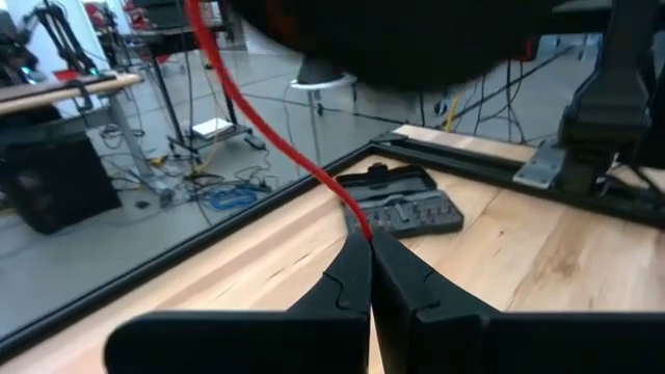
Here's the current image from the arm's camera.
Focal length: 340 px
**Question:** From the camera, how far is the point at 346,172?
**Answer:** Approx. 2.2 ft.

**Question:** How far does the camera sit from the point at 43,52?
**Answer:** Approx. 7.7 ft.

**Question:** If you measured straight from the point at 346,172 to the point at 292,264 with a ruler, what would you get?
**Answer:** Approx. 0.9 ft.

